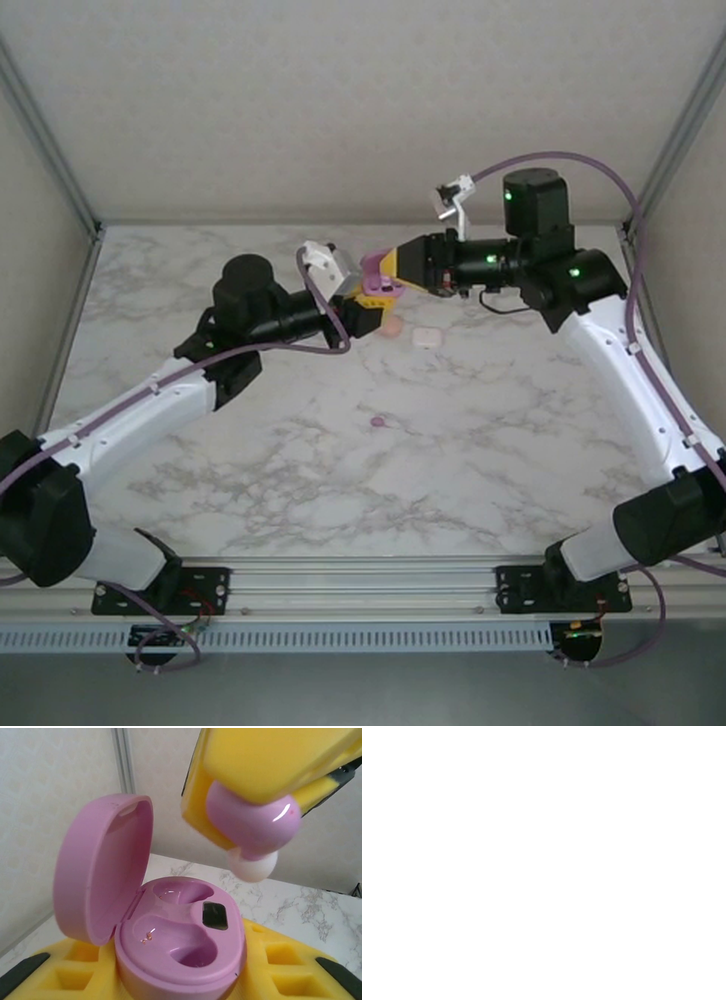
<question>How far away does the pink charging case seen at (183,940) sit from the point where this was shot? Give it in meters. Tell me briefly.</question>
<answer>Approximately 0.065m.</answer>
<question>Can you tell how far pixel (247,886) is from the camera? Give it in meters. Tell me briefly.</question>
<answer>Somewhere near 0.612m.</answer>
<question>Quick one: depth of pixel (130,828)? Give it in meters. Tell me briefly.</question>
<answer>Around 0.083m.</answer>
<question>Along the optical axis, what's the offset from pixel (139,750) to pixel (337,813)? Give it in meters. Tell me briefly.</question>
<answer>Something like -0.130m.</answer>
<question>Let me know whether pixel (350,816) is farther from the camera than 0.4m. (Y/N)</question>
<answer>Y</answer>
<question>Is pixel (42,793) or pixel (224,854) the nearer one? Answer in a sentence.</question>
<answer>Pixel (42,793) is the nearer one.</answer>
